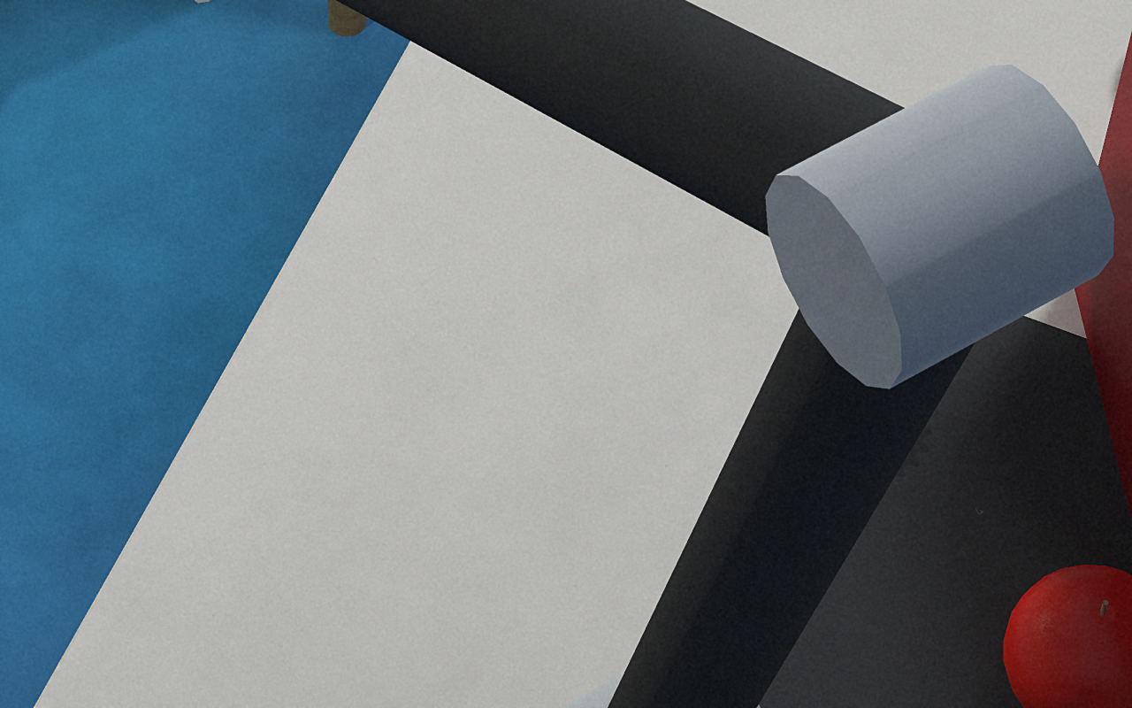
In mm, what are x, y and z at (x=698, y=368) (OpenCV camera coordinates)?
(64, 7, 1892)

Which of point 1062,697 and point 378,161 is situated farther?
point 378,161

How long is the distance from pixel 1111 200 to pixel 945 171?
711mm

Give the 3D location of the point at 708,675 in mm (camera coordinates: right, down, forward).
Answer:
(54, 122, 1487)

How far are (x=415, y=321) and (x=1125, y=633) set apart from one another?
0.386 m

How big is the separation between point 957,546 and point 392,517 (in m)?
0.266

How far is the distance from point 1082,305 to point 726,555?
1.861 feet

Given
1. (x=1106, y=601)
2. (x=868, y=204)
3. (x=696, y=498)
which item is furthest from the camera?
(x=696, y=498)

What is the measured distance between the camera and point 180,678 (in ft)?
5.895

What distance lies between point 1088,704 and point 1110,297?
213 mm

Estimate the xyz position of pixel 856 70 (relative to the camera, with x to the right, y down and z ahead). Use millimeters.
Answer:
(147, -144, 1989)

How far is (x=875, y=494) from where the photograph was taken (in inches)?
51.70

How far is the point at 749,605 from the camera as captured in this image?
1.410 meters

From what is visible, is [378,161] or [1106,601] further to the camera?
[378,161]

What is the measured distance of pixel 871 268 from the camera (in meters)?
1.121

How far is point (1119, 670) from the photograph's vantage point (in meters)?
1.737

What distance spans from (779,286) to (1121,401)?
0.181 meters

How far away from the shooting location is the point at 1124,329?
1.828 metres

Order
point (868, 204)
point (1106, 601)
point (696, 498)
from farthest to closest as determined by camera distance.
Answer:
1. point (696, 498)
2. point (1106, 601)
3. point (868, 204)

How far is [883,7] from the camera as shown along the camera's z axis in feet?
6.595

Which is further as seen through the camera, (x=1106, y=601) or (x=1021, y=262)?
(x=1106, y=601)

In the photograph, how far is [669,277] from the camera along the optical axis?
191.9 cm

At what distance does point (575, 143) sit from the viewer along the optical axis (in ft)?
6.431
